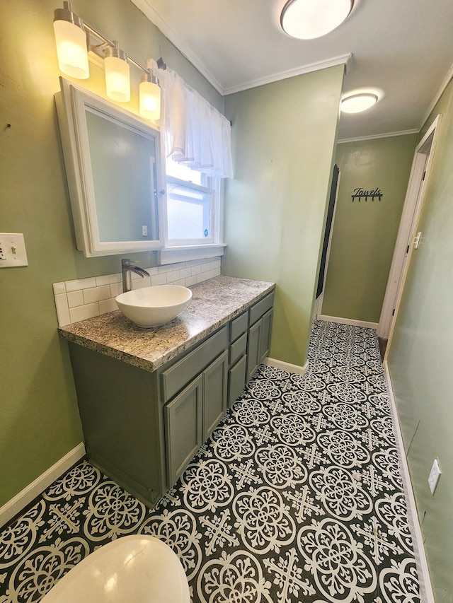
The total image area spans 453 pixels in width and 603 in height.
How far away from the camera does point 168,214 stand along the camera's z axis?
1.88 metres

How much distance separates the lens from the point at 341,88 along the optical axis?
1766 mm

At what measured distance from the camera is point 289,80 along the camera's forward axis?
75.7 inches

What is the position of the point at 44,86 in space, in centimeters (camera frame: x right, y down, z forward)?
(-78, -92, 105)

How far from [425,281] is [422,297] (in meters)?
0.11

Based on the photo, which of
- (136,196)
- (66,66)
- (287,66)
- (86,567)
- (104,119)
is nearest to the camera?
(86,567)

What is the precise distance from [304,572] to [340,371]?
1.74 metres

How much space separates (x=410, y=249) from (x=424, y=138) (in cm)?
114

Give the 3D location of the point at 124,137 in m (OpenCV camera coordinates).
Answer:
(-0.56, -0.90, 1.35)

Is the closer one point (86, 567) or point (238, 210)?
point (86, 567)

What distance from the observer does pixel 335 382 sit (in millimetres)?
2324

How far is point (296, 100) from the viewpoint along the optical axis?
6.31 feet

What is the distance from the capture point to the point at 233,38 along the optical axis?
1.58m

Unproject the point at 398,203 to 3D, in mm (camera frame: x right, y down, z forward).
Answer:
(2201, -1261, 3148)

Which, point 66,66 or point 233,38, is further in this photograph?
point 233,38

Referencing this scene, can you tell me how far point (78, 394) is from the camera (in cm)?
138

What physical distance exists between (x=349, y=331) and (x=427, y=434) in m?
2.39

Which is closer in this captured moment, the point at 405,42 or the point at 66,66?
the point at 66,66

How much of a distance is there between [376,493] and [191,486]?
102 cm

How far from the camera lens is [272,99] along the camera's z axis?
2010mm

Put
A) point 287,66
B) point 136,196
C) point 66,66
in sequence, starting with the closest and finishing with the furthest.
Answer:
point 66,66 → point 136,196 → point 287,66

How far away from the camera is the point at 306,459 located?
1551 millimetres

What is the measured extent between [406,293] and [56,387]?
2.72 metres
